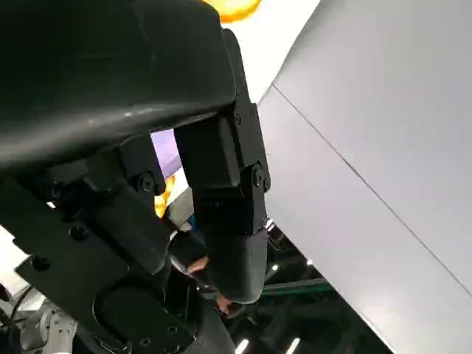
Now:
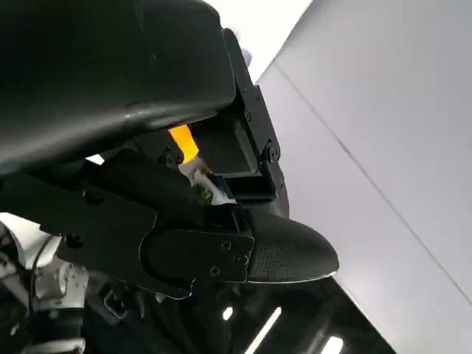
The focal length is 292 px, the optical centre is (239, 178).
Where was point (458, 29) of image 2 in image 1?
[461, 37]
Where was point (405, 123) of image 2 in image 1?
[415, 138]
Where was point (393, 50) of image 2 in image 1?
[394, 64]
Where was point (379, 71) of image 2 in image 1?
[381, 86]
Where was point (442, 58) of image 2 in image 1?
[447, 68]
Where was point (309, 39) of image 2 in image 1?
[307, 59]
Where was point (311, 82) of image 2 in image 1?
[312, 102]
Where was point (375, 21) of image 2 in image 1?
[373, 36]
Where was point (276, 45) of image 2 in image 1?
[274, 67]
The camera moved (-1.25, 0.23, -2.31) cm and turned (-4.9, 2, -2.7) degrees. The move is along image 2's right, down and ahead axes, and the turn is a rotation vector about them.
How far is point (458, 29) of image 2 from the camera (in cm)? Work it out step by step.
Match in image 1: (461, 37)
Lens distortion: small
With the camera's turn undone = (461, 37) rotated by (4.9, -2, 2.7) degrees = (462, 20)
Parallax in y = 20 − 29 = -9 px, too small to triangulate
Estimated depth ≈ 37.9 cm
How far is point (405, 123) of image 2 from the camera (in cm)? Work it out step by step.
Match in image 1: (415, 138)
Lens distortion: small
With the camera's turn undone = (415, 138) rotated by (4.9, -2, 2.7) degrees = (406, 121)
Parallax in y = 121 − 123 = -2 px, too small to triangulate
Estimated depth ≈ 47.6 cm
